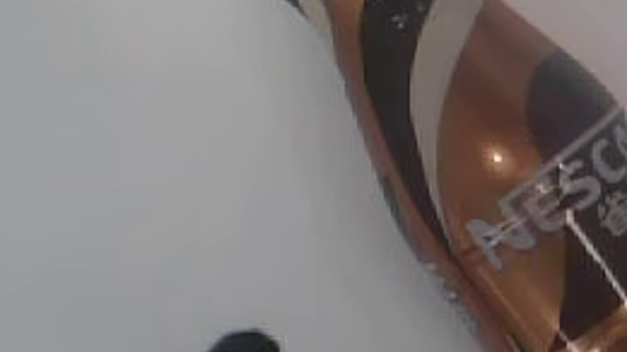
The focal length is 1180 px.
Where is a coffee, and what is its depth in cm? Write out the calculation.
Location: (497, 189)
Edges: (389, 204), (581, 66)
Apparent size = sqrt((581 - 389)^2 + (204 - 66)^2) = 236 px
Actual size ≈ 5.1 cm
Depth = focal length * actual size / apparent size = 1180 * 5.1 / 236 = 25.5 cm
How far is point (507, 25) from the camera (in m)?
0.257
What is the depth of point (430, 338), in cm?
29.7
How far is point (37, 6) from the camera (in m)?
0.292
